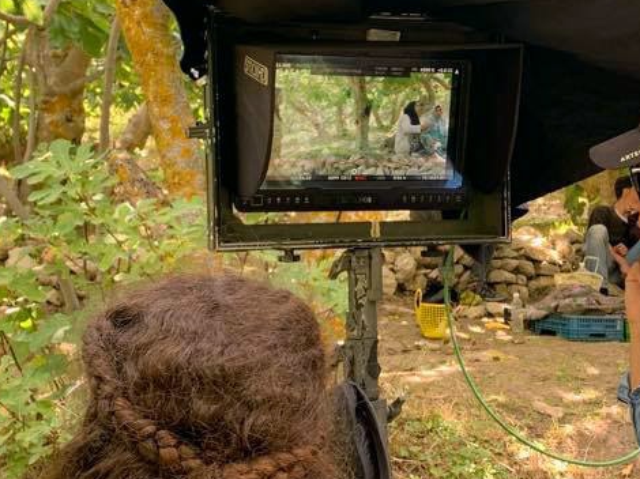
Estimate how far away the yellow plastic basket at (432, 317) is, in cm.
634.4
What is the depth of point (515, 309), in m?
7.68
